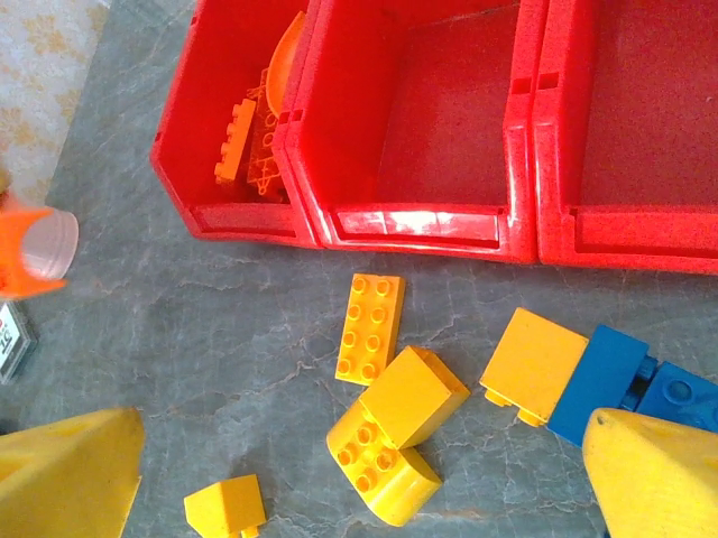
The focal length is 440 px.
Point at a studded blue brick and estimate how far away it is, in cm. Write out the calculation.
Location: (614, 361)
Edge pixels: (577, 444), (632, 337)
Size in pixels = √((632 - 577)² + (444 - 337)²) = 120 px
Physical size ≈ 4.7 cm
Depth = focal length · physical size / size in pixels = 440 · 4.7 / 120 = 17.2 cm
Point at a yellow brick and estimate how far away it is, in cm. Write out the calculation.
Location: (536, 355)
Edge pixels: (512, 404), (553, 323)
Size in pixels = √((553 - 512)² + (404 - 323)²) = 91 px
Physical size ≈ 3.8 cm
Depth = focal length · physical size / size in pixels = 440 · 3.8 / 91 = 18.4 cm
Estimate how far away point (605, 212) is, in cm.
17.2
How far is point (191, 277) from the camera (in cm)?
35.9
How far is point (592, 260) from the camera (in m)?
0.182
